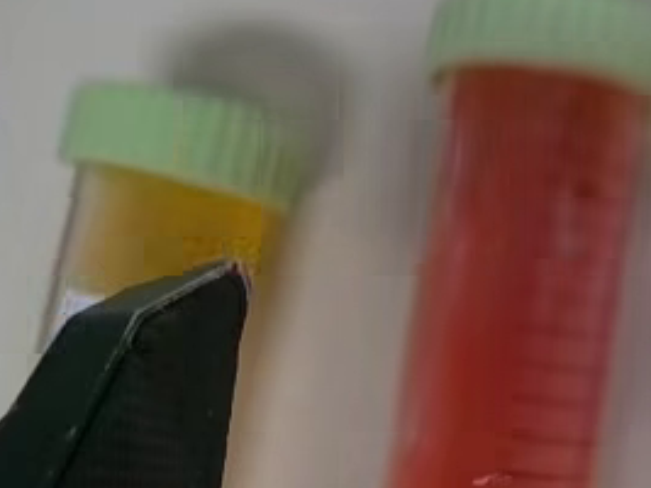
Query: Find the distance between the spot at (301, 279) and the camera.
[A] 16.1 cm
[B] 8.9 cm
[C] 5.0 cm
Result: A
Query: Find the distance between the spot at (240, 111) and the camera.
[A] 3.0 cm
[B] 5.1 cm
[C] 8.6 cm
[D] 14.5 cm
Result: D
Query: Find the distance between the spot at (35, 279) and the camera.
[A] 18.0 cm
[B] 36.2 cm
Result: A
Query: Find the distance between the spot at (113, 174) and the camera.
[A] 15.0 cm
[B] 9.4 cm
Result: A
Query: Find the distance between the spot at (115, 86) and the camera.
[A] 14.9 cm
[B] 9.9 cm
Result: A
